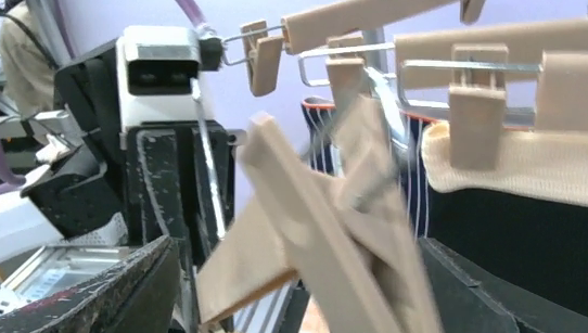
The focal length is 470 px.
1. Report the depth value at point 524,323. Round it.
approx. 8 cm
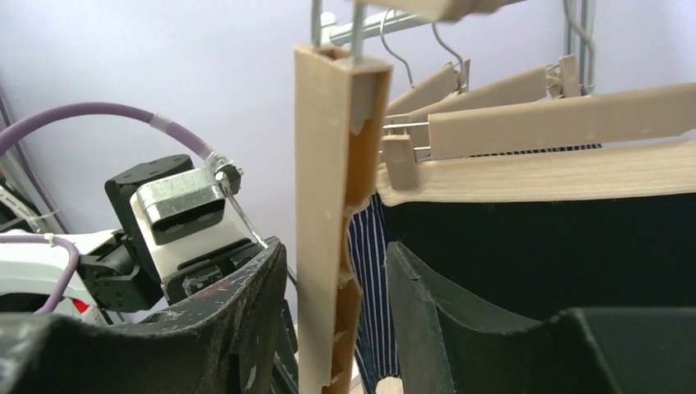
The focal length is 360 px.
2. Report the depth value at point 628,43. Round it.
approx. 53 cm
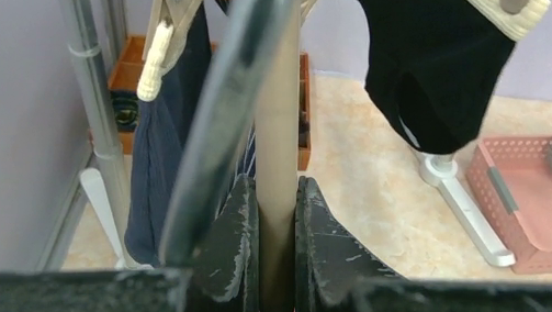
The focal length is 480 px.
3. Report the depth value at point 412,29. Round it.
approx. 47 cm
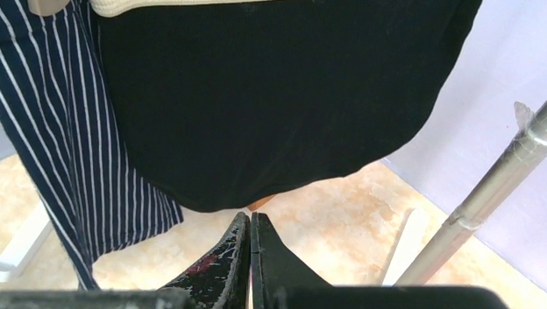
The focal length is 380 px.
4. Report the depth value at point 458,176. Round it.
approx. 59 cm
